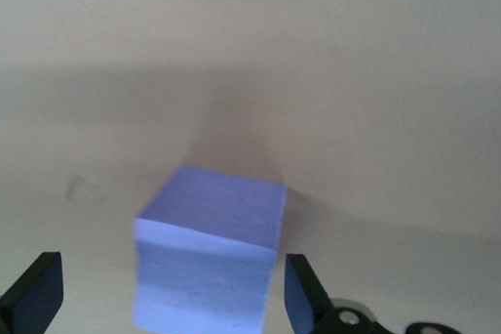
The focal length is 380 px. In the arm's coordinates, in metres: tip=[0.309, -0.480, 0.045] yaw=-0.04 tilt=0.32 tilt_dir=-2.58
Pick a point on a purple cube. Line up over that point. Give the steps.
Purple cube: pixel (209, 269)
Going straight down, the gripper lands at: (173, 275)
Offset right in the picture ≈ 0.018 m
Offset up in the picture ≈ 0.011 m
Picture right, in the arm's axes = (cos(yaw), sin(yaw)) = (cos(-0.04), sin(-0.04)) = (0.999, -0.040)
Picture up, in the arm's axes = (-sin(yaw), cos(yaw)) = (0.040, 0.999)
Move = offset right × picture right + offset up × picture up = 0.018 × (0.999, -0.040) + 0.011 × (0.040, 0.999) = (0.018, 0.010) m
Target = tip + move = (0.309, -0.480) + (0.018, 0.010) = (0.327, -0.470) m
Length of the move = √(0.018² + 0.010²) = 0.021 m
Already lined up (within 0.02 m)? 0.021 ≥ 0.02, so no
